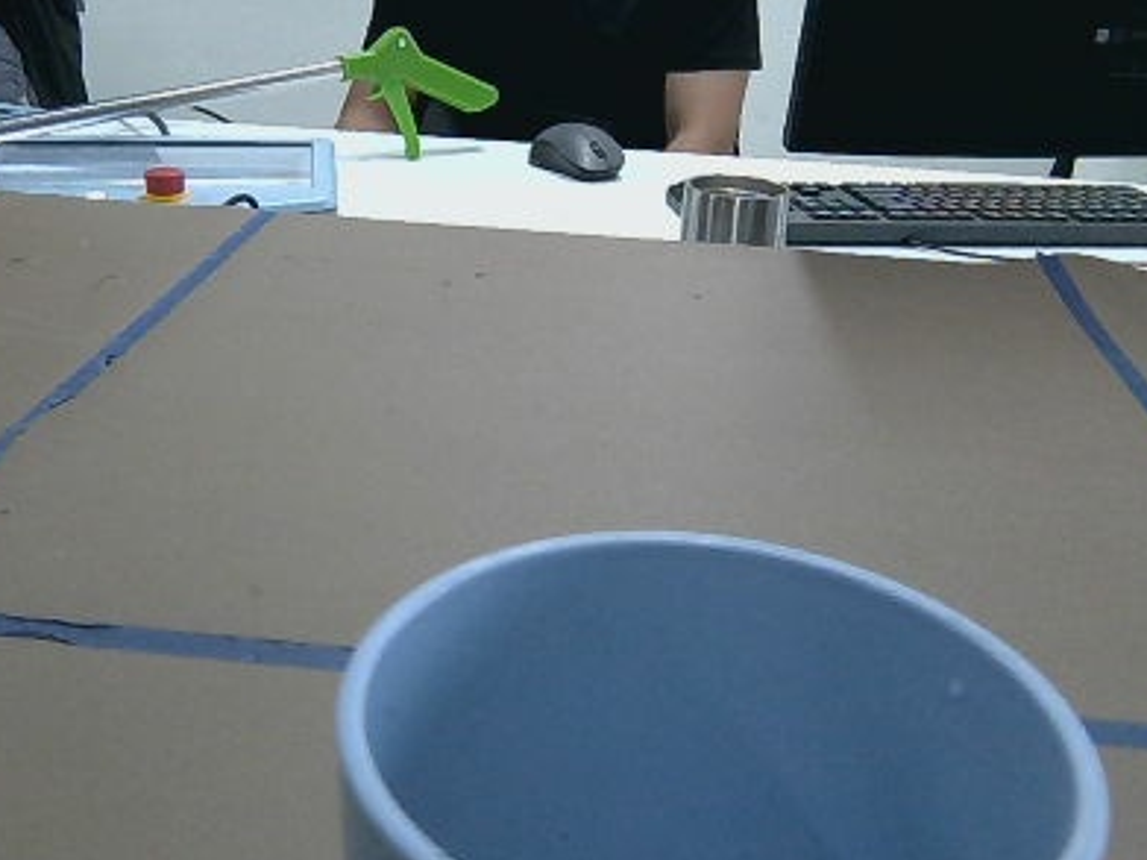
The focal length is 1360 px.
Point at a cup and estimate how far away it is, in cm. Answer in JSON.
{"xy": [714, 820], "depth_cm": 18.7}
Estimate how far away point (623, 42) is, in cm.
156.2
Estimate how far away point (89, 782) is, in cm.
28.8
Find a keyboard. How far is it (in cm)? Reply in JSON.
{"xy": [858, 212], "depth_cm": 111.3}
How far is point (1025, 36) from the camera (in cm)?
74.6
